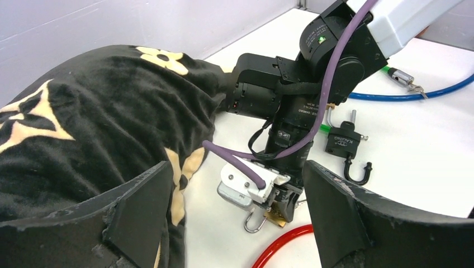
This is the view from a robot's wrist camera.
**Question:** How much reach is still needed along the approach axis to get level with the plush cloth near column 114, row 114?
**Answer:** 158 millimetres

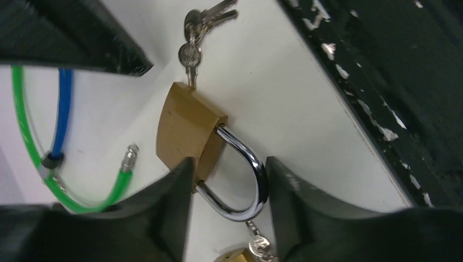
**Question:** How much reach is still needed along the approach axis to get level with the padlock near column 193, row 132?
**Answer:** 19 millimetres

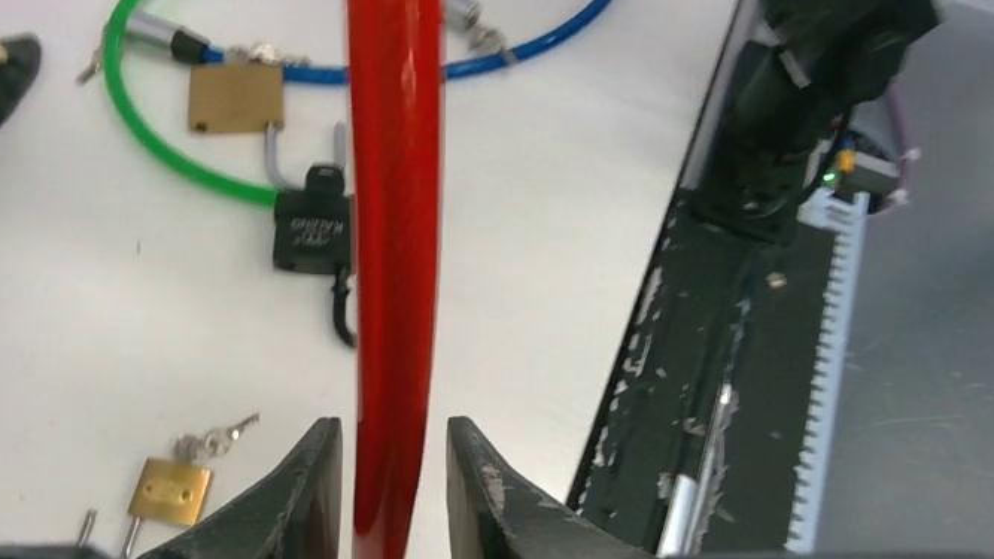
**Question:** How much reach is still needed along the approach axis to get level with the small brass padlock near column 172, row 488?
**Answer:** 80 millimetres

